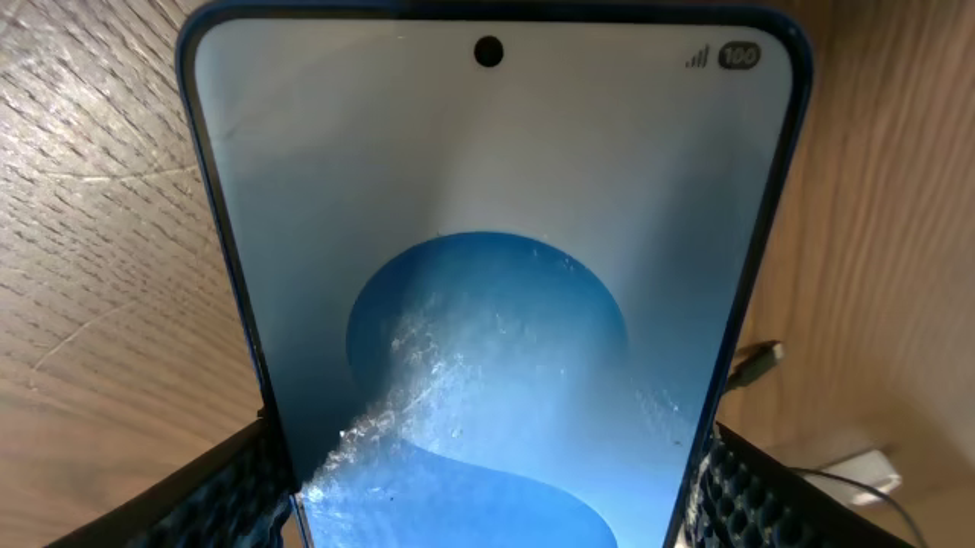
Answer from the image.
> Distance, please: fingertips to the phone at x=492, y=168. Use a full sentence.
Right now, the phone at x=492, y=168 is 5.6 cm from the gripper tips.
